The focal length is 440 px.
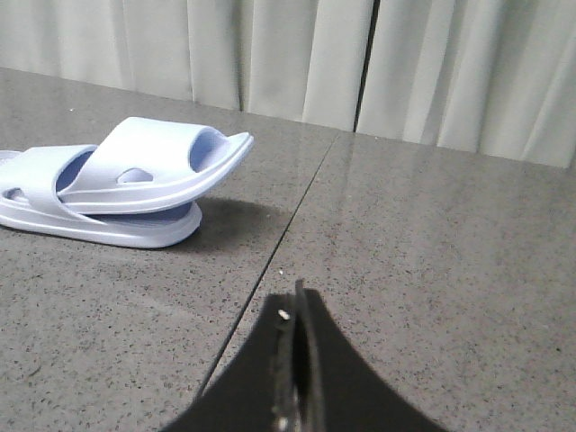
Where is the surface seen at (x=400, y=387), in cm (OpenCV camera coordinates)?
(7.7, 12.0, 29.6)

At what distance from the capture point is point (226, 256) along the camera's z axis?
40.0 cm

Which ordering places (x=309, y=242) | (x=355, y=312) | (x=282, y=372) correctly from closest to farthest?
(x=282, y=372), (x=355, y=312), (x=309, y=242)

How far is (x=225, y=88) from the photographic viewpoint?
0.756 meters

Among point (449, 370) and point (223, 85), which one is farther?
point (223, 85)

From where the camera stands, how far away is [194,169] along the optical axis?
0.384 meters

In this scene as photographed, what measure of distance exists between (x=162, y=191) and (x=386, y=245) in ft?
0.727

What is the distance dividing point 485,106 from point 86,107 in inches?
24.18

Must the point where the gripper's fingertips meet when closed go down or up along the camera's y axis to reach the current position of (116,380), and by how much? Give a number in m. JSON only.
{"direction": "down", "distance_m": 0.078}

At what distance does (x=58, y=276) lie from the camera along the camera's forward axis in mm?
359

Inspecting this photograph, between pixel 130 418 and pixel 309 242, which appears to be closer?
pixel 130 418

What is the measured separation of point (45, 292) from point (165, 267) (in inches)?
3.55

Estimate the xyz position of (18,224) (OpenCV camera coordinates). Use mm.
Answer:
(-238, 17, 398)

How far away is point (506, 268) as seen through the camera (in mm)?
427

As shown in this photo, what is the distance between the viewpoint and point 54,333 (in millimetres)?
308

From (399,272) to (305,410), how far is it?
1.101 feet

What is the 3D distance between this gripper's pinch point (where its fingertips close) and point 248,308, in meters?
0.237

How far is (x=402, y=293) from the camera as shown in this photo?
1.241 feet

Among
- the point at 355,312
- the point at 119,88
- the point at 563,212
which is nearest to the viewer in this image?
the point at 355,312

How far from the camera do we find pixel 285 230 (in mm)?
449

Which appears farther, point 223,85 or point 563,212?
point 223,85

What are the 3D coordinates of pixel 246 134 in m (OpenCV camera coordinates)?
(-0.036, -0.066, 0.410)

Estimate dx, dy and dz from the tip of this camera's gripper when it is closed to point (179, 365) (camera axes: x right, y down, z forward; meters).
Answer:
(-0.073, 0.074, 0.178)

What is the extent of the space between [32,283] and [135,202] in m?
0.099

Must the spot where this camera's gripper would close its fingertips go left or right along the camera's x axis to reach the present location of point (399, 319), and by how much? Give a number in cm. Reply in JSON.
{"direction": "right", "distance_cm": 8.7}

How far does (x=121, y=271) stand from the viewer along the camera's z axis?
371 mm

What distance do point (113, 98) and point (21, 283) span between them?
1.589 feet
